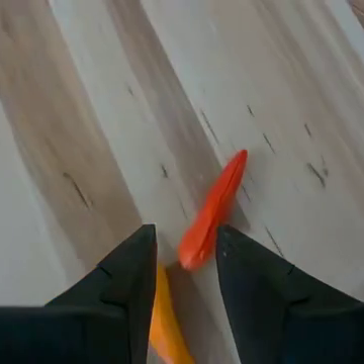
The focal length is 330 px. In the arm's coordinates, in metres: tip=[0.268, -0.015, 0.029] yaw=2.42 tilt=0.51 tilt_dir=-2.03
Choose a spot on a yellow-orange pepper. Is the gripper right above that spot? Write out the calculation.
Yellow-orange pepper: pixel (163, 318)
Going straight down, the gripper lands at: (194, 240)
Error right in the image ~ -0.013 m
Error up in the image ~ -0.033 m
Image right, in the arm's axes = (cos(yaw), sin(yaw)) = (cos(2.42), sin(2.42)) = (-0.751, 0.661)
Image up, in the arm's axes = (-sin(yaw), cos(yaw)) = (-0.661, -0.751)
Move = error right * image right + error up * image up = -0.013 * (-0.751, 0.661) + (-0.033) * (-0.661, -0.751) = (0.032, 0.016) m
Target = tip + move = (0.268, -0.015) + (0.032, 0.016) = (0.300, 0.001) m
Length of the move = sqrt(0.032**2 + 0.016**2) = 0.036 m
Lined up (within 0.02 m)? 0.036 >= 0.02, so no
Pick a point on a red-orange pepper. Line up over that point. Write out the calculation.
Red-orange pepper: pixel (214, 207)
Going straight down, the gripper lands at: (194, 240)
Error right in the image ~ 0.009 m
Error up in the image ~ 0.013 m
Image right, in the arm's axes = (cos(yaw), sin(yaw)) = (cos(2.42), sin(2.42)) = (-0.751, 0.661)
Image up, in the arm's axes = (-sin(yaw), cos(yaw)) = (-0.661, -0.751)
Move = error right * image right + error up * image up = 0.009 * (-0.751, 0.661) + 0.013 * (-0.661, -0.751) = (-0.015, -0.004) m
Target = tip + move = (0.268, -0.015) + (-0.015, -0.004) = (0.253, -0.019) m
Length of the move = sqrt((-0.015)**2 + (-0.004)**2) = 0.016 m
Lined up already (within 0.02 m)? 0.016 < 0.02, so yes
